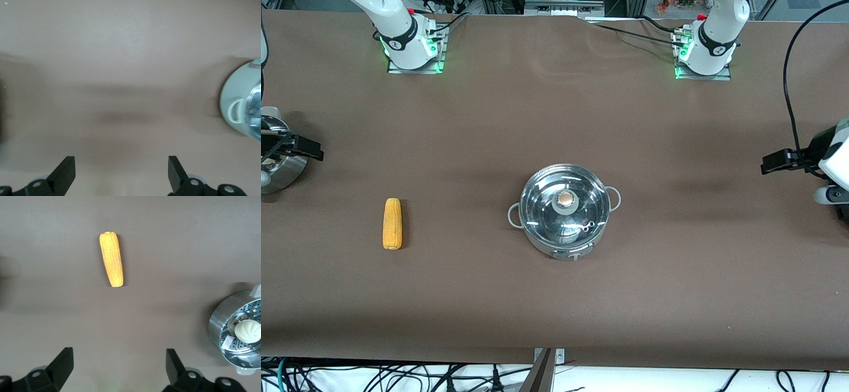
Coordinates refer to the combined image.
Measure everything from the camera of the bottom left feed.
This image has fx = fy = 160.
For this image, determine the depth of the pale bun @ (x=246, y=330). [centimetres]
Depth: 50.3 centimetres.
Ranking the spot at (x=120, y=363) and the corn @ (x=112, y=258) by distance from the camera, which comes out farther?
Looks like the spot at (x=120, y=363).
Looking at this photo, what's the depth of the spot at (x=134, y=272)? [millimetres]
That's 487 millimetres.
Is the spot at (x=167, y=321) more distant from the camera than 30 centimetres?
yes
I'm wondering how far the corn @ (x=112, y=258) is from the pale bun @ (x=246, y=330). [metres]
Roughly 0.480 metres in a straight line.
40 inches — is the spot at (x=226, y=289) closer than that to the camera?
yes
